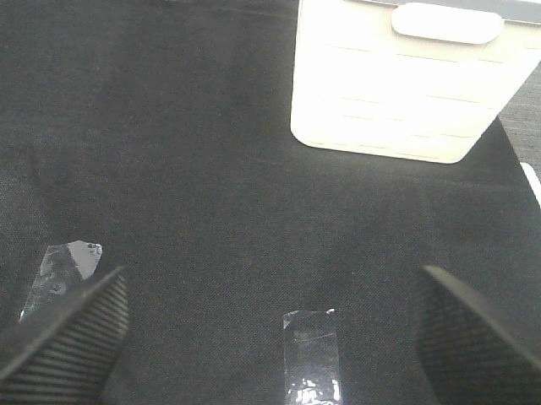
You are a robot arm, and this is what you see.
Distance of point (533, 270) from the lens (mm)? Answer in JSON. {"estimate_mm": 423}
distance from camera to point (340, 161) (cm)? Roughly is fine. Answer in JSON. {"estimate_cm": 49}
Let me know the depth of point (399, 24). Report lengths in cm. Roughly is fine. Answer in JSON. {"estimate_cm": 36}
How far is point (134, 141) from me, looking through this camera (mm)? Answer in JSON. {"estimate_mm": 481}
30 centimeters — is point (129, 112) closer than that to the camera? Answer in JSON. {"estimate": false}
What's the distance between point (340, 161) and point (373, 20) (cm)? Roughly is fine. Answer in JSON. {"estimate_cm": 17}
